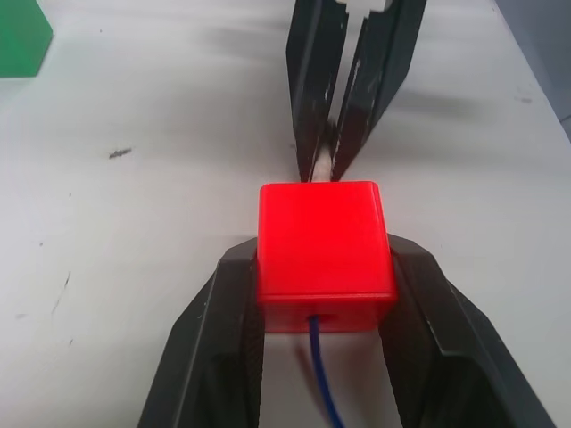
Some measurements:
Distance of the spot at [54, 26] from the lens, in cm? Around 15.3 cm.
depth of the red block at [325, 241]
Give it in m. Its depth is about 0.076 m.
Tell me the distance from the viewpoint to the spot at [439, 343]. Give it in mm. Maybe 58 mm.
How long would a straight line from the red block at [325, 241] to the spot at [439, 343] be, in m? I get 0.030 m.
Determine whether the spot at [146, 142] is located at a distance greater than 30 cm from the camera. no
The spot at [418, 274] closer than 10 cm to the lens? yes
